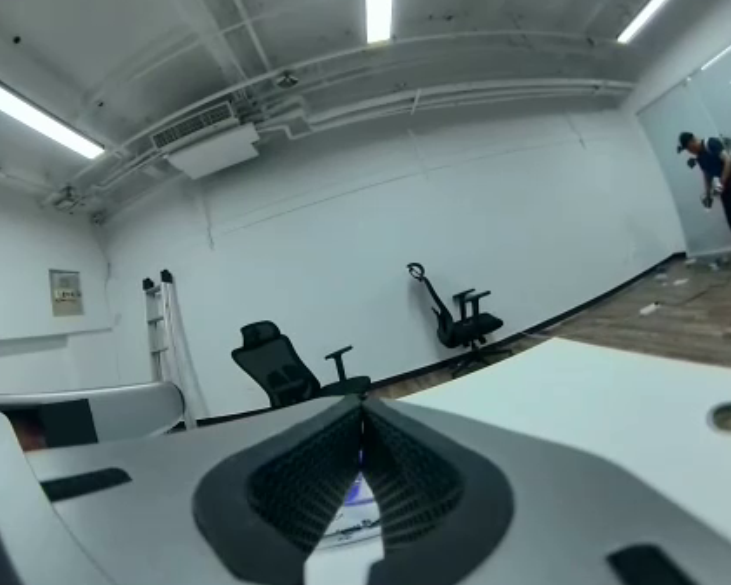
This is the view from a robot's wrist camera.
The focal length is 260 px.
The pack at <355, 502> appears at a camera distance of 26 cm.
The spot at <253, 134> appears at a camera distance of 220 cm.
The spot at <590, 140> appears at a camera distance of 265 cm.
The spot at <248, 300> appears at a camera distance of 271 cm.
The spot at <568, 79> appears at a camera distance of 209 cm.
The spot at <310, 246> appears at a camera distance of 270 cm.
